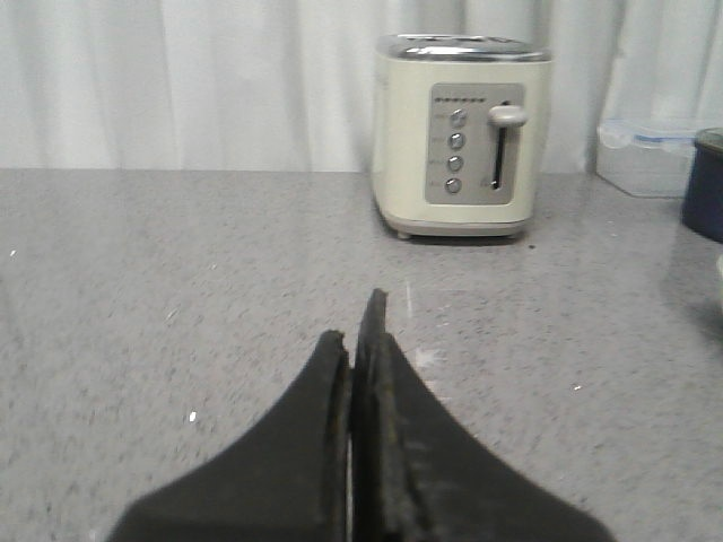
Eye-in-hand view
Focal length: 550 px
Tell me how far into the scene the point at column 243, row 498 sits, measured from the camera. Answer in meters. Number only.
0.060
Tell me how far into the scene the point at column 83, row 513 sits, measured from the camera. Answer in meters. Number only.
0.245
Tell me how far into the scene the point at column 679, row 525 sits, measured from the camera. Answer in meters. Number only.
0.242
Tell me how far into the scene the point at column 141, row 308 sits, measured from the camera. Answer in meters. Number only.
0.410
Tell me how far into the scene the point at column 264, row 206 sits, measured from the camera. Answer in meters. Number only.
0.625
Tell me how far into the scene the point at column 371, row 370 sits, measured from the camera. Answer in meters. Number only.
0.107
